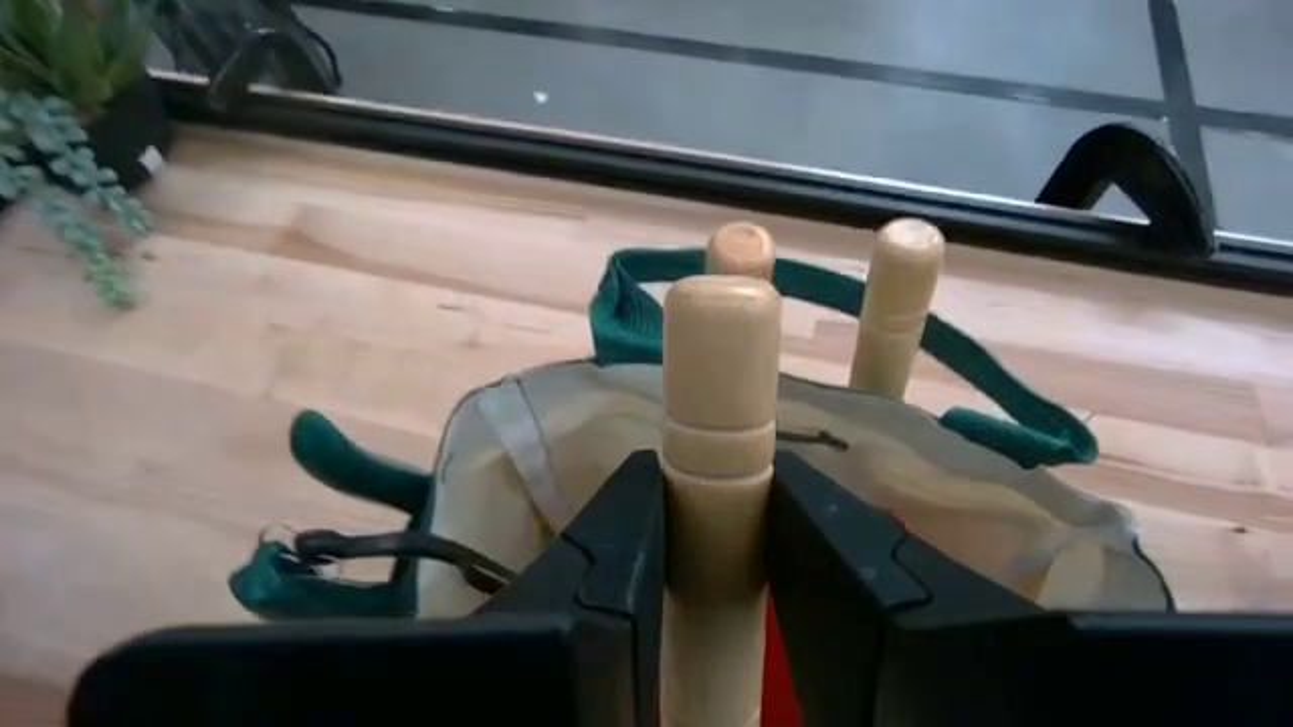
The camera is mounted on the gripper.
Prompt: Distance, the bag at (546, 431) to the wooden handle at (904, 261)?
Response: approx. 10.3 centimeters

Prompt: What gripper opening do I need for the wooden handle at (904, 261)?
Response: approx. 1.6 centimeters

